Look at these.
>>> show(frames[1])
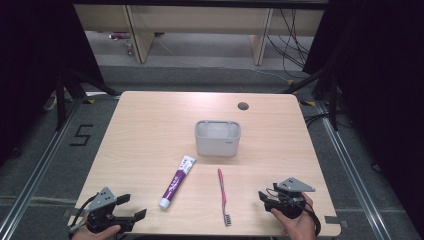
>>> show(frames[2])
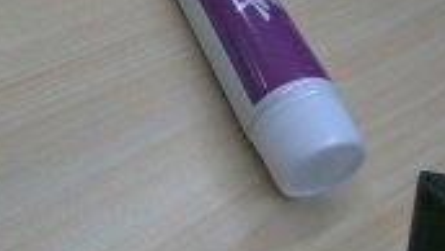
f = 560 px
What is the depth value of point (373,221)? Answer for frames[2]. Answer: 18.1cm
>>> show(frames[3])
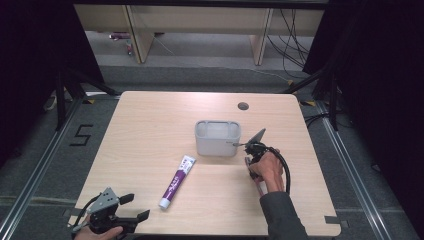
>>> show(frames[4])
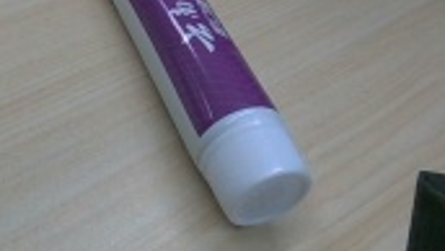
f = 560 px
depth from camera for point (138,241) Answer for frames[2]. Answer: 15.2cm
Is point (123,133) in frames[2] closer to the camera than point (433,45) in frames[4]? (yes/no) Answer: Yes
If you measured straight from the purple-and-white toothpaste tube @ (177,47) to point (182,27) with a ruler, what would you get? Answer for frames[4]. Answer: 0.8cm
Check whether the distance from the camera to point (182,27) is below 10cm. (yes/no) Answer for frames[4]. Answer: No
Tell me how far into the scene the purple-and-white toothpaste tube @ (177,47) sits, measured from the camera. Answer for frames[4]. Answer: 18.5cm
